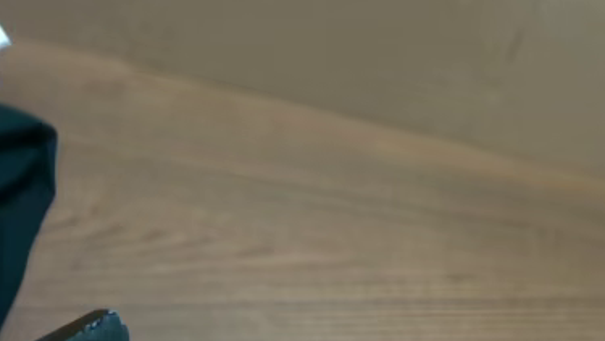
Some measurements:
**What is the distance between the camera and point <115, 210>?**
~428 millimetres.

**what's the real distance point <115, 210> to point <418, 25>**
~386 millimetres.

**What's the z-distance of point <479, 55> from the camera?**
~629 millimetres.

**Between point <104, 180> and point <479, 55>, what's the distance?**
~446 millimetres.

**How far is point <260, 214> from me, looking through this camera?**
~470 millimetres.

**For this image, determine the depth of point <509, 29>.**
~612 millimetres.

